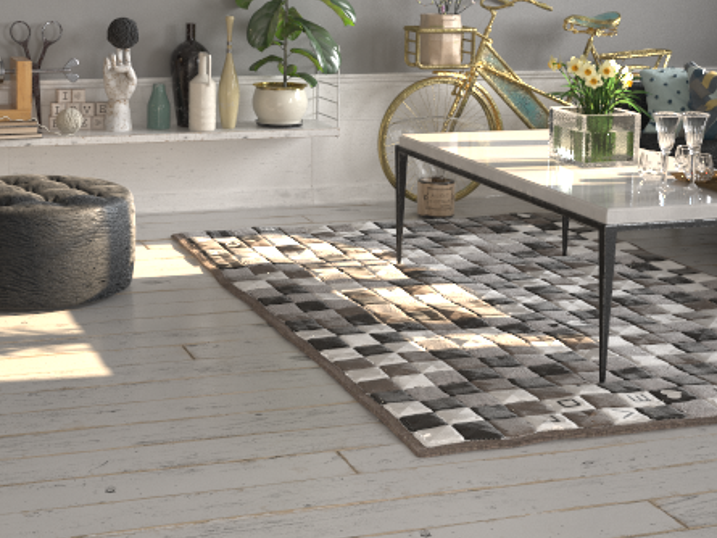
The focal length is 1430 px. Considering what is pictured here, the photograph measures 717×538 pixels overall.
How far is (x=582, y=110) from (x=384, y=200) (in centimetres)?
207

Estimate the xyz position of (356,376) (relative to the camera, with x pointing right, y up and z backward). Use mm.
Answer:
(-7, -292, -4068)

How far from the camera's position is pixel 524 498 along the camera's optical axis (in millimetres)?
3331

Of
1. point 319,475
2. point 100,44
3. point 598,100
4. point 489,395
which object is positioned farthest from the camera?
point 100,44

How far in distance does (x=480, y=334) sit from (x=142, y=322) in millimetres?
1066

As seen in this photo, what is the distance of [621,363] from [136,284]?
174cm

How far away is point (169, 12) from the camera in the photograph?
241 inches

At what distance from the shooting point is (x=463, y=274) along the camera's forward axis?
17.3 ft

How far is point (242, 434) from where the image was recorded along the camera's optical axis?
3.65 meters

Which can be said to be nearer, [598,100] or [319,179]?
[598,100]

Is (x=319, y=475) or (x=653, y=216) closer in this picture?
(x=319, y=475)

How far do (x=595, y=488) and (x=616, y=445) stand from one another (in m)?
0.30

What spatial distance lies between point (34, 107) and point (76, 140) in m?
0.35

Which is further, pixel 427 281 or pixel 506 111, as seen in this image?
pixel 506 111

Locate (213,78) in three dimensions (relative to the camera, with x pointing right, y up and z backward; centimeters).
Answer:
(-64, 84, -623)

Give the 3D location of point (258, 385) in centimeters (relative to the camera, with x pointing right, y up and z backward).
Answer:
(-28, -32, -402)

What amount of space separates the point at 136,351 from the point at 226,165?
2.20 metres

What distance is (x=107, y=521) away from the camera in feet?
10.2

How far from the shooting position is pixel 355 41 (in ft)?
21.2

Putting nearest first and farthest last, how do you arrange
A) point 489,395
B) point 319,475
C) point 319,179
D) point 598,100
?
point 319,475, point 489,395, point 598,100, point 319,179

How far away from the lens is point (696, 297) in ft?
16.6

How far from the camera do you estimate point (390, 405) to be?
12.6 ft

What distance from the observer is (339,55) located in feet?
20.0
